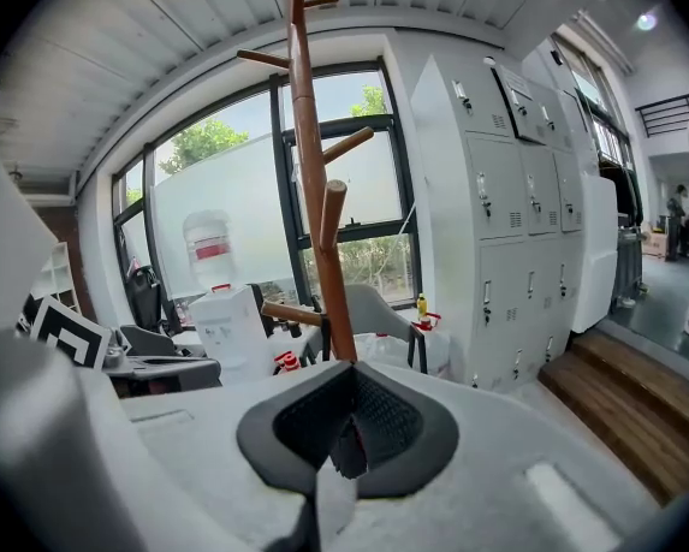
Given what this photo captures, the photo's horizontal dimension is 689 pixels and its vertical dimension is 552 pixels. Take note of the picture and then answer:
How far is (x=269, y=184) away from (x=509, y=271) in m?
1.615

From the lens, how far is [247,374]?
938 millimetres

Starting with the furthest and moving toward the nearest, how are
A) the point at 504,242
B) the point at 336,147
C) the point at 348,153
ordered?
the point at 348,153
the point at 504,242
the point at 336,147

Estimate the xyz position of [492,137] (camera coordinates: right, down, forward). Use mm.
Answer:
(597, -569, 503)

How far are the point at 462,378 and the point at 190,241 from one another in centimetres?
160.0

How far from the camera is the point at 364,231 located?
131.6 centimetres

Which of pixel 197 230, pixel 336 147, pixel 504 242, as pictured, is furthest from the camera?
pixel 197 230

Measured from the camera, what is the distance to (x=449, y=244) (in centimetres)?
81.2

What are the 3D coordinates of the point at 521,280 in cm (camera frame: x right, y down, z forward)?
(79.9, 2.4, 62.3)

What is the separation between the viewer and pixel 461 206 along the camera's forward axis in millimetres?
647

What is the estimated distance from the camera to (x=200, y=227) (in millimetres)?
812

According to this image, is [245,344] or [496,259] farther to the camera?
[245,344]

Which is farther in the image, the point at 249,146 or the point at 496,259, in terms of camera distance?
the point at 249,146

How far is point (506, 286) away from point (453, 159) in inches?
23.55

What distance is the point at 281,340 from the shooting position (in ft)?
4.177

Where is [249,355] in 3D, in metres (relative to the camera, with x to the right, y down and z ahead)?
(-0.543, 0.450, 0.937)

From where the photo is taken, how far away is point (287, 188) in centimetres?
124.8

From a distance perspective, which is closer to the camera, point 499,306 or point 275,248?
point 499,306

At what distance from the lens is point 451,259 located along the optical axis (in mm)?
810

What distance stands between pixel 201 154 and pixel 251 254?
113.0 cm

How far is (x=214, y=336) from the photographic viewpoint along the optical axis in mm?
883

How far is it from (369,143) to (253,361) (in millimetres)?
1665

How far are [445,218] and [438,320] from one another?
594 millimetres
